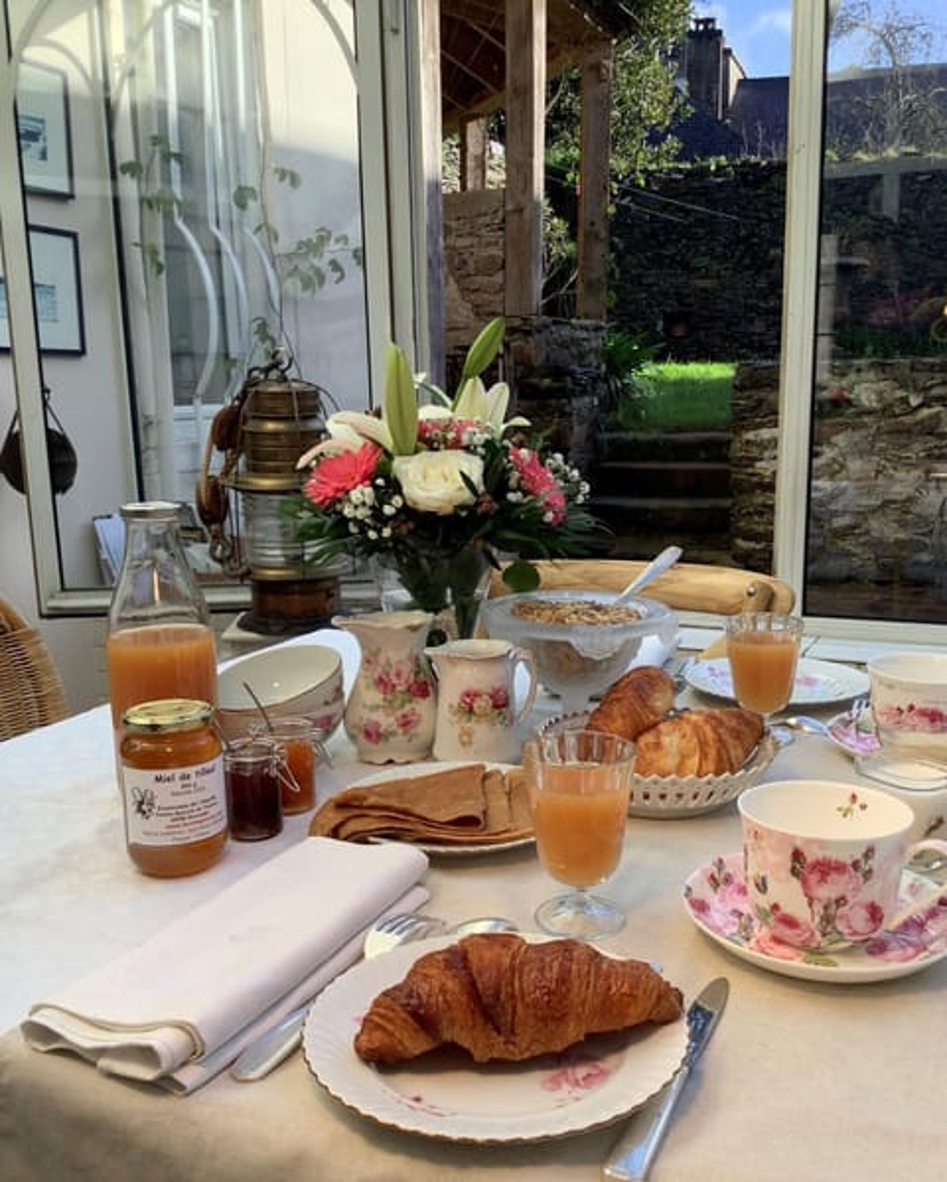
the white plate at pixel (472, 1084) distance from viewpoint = 0.85 m
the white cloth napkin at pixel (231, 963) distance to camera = 0.93 m
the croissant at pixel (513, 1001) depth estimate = 0.86 m
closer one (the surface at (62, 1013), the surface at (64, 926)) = The surface at (62, 1013)
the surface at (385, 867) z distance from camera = 1.05 m
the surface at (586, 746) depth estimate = 1.07 m
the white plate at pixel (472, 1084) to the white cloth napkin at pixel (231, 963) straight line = 0.17 m
